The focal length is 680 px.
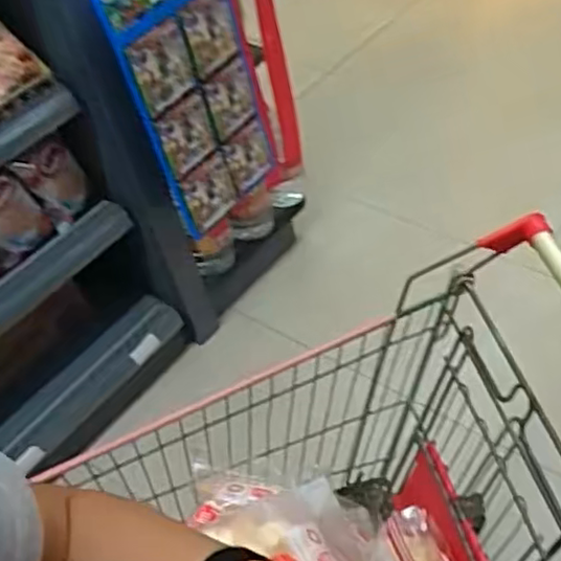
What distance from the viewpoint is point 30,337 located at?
174.4cm

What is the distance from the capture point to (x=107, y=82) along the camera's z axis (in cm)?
150.0

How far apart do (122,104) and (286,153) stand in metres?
0.568

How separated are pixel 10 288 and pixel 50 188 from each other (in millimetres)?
234

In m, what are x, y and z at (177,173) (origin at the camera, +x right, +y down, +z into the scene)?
(-0.212, -0.220, 1.554)

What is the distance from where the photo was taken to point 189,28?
58.37 inches

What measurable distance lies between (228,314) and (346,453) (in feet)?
3.660

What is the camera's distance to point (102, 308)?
188.2 cm

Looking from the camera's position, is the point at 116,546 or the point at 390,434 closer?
the point at 116,546

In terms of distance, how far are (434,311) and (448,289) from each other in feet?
0.151

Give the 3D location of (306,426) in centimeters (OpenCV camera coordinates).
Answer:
(3.8, 21.7, 99.3)

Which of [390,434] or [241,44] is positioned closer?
[390,434]

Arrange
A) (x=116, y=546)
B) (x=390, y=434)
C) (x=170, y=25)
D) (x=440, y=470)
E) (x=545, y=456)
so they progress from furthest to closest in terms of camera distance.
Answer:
(x=170, y=25), (x=390, y=434), (x=440, y=470), (x=545, y=456), (x=116, y=546)

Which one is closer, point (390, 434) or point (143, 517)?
point (143, 517)

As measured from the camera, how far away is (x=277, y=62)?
185.7 centimetres

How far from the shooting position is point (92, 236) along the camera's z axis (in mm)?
1697

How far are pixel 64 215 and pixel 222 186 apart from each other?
352 mm

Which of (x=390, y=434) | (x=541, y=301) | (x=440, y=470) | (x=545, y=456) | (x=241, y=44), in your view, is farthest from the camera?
(x=541, y=301)

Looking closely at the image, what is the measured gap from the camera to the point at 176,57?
58.64 inches

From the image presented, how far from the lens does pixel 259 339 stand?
2136 millimetres

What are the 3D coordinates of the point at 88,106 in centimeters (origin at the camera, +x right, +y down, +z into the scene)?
(-37.9, -34.1, 151.9)

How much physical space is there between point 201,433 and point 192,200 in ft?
2.607

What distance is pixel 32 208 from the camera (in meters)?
1.580
